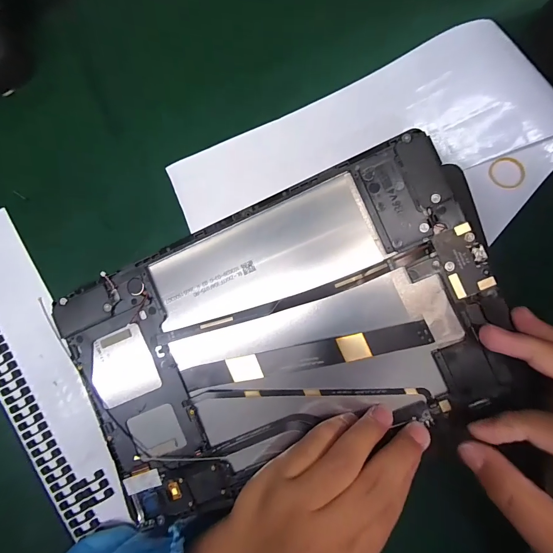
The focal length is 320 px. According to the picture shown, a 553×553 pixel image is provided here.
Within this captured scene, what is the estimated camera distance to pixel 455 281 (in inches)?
6.68

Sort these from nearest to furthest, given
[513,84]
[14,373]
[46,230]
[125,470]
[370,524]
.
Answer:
1. [370,524]
2. [513,84]
3. [125,470]
4. [14,373]
5. [46,230]

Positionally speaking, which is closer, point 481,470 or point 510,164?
point 481,470

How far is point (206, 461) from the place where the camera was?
0.188 m

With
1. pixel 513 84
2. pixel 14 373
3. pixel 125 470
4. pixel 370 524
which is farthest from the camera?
pixel 14 373

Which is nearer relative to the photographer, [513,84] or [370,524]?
[370,524]

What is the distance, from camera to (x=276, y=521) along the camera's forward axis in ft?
0.494

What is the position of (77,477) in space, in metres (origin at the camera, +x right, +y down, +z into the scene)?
(-0.140, 0.142, 0.226)

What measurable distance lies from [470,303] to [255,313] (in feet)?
0.378

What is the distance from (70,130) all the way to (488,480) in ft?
1.227

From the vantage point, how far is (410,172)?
6.76 inches

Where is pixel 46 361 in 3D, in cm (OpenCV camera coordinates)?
(-16.5, 6.1, 23.0)

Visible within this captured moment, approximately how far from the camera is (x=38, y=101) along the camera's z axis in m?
0.257

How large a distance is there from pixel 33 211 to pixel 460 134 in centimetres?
30.7

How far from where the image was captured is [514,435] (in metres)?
0.143

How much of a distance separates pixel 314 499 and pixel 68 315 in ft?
0.572

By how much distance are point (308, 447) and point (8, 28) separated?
13.19 inches

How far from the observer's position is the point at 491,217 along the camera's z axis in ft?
0.631

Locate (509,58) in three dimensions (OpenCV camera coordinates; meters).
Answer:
(0.124, -0.116, 0.170)

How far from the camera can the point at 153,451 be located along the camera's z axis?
0.194 m

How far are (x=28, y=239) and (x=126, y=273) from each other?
0.105 meters

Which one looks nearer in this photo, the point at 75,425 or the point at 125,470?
the point at 125,470

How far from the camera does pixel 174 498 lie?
19.0 cm
